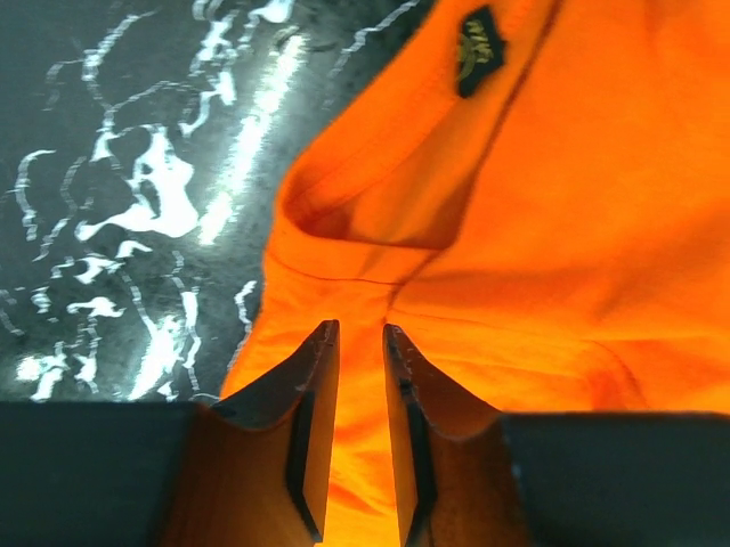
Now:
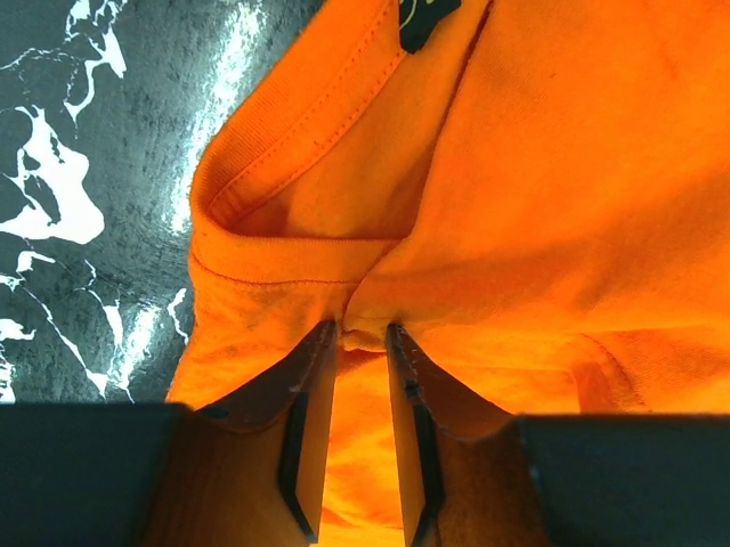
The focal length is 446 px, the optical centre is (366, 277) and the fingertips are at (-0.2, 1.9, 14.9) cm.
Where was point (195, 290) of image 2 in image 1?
[266, 281]
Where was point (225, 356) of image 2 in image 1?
[284, 340]
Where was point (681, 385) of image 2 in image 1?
[683, 391]
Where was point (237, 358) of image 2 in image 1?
[293, 343]
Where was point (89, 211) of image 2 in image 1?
[186, 210]
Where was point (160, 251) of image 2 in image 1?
[238, 246]
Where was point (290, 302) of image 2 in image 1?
[345, 297]
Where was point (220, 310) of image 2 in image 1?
[287, 299]
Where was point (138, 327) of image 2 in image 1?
[210, 312]
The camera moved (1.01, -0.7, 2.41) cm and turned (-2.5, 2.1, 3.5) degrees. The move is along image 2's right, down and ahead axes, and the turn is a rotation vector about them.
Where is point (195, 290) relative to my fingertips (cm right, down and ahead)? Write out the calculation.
Same point in image 1: (266, 281)
Lens distortion: small
Without the rotation = (266, 281) rotated by (2.5, -2.1, -3.5) degrees = (248, 268)
Parallax in x = 248 - 195 = 53 px
Pixels from centre = 248 - 366 = -118 px
Depth = (focal length * move right - pixels from centre * move ahead) / parallax = (446 * 1.01 - (-118) * 2.41) / 53 = (450.46 - (-284.38)) / 53 = 734.84 / 53 = 13.9 cm
Right of the camera = (x - centre x) * depth / focal length = (195 - 366) * 13.9 / 446 = -5.3 cm
Down from the camera = (y - centre y) * depth / focal length = (290 - 277) * 13.9 / 446 = 0.4 cm
From the fingertips = (right, down, depth) - fingertips = (-5.3, 0.4, 13.9) - (-0.2, 1.9, 14.9) = (-5.1, -1.5, -1.0) cm
Would closing now pinch that exact spot? no
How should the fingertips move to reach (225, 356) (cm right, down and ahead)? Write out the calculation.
Same point in image 1: (284, 340)
Lens distortion: small
Without the rotation = (284, 340) rotated by (2.5, -2.1, -3.5) degrees = (271, 326)
Parallax in x = 271 - 225 = 46 px
Pixels from centre = 271 - 366 = -95 px
Depth = (focal length * move right - pixels from centre * move ahead) / parallax = (446 * 1.01 - (-95) * 2.41) / 46 = (450.46 - (-228.95)) / 46 = 679.41 / 46 = 14.8 cm
Right of the camera = (x - centre x) * depth / focal length = (225 - 366) * 14.8 / 446 = -4.7 cm
Down from the camera = (y - centre y) * depth / focal length = (356 - 277) * 14.8 / 446 = 2.6 cm
From the fingertips = (right, down, depth) - fingertips = (-4.7, 2.6, 14.8) - (-0.2, 1.9, 14.9) = (-4.5, 0.7, -0.1) cm
Would closing now pinch that exact spot? maybe
